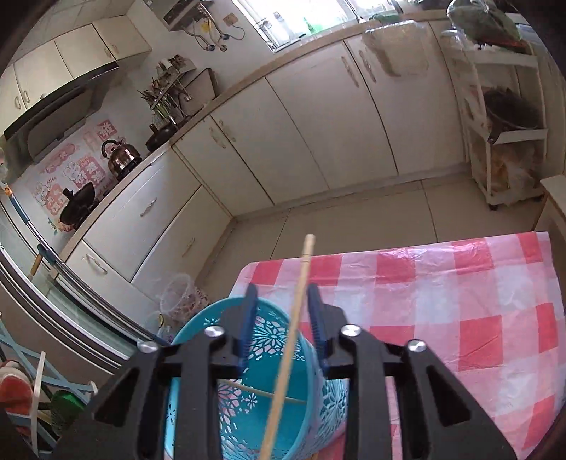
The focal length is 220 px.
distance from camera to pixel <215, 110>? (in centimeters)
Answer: ~94.0 centimeters
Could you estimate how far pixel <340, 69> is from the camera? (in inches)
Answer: ~25.5 inches
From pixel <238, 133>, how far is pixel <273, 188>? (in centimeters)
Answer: ~38.6 centimeters
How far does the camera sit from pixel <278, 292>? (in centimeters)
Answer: ~34.3 centimeters
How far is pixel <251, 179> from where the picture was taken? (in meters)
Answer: ~1.240 meters
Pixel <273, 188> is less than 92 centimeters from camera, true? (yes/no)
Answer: no
